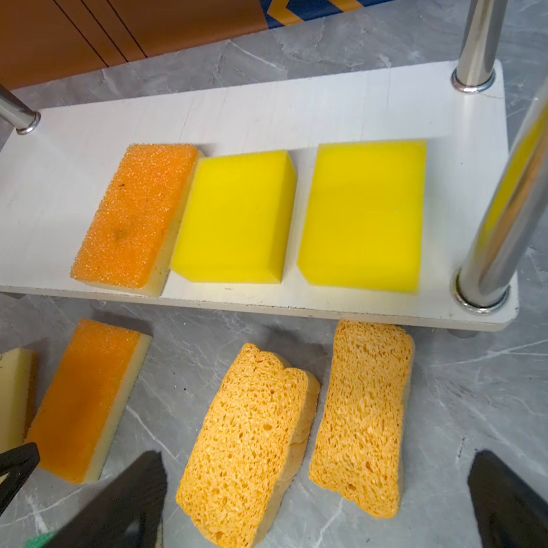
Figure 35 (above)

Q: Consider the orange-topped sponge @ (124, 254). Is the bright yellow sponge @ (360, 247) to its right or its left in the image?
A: right
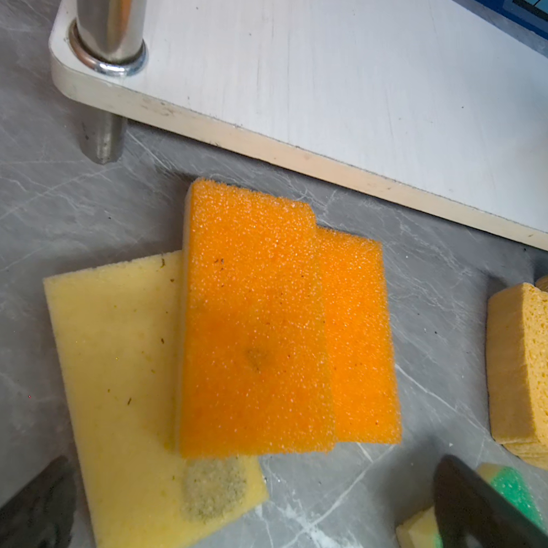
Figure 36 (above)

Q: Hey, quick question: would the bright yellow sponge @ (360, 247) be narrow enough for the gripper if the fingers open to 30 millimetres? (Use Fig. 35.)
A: no
